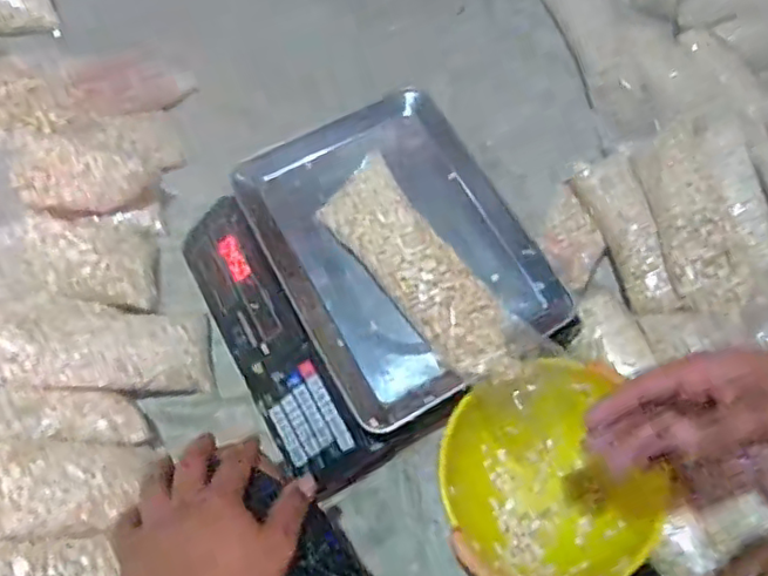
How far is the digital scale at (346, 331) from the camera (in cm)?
70.3
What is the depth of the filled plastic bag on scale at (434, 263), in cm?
64.9
